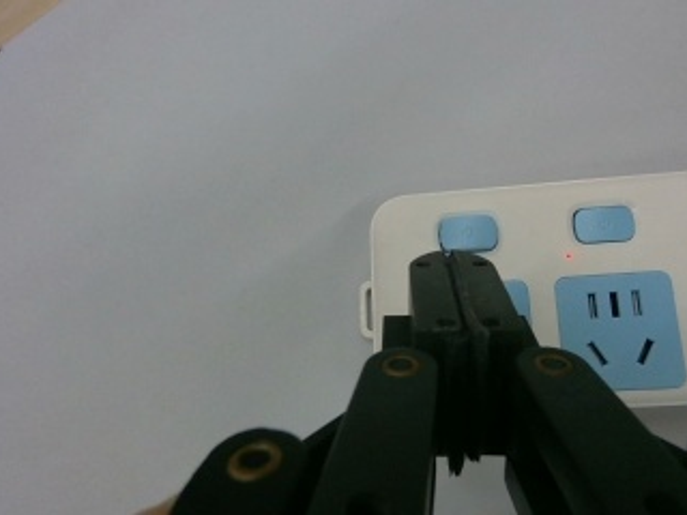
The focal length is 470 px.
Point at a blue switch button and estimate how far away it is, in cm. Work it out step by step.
Position in the image: (469, 230)
Opposite edges: (439, 232), (497, 232)
Apparent span = 497 − 439 = 58 px
Physical span ≈ 1.9 cm
Distance = focal length × physical span ÷ apparent span = 470 × 1.9 ÷ 58 = 15.4 cm
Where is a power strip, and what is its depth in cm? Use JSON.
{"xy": [685, 273], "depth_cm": 13.9}
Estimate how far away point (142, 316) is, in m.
0.192
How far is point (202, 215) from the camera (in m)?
0.198
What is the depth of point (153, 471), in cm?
17.8
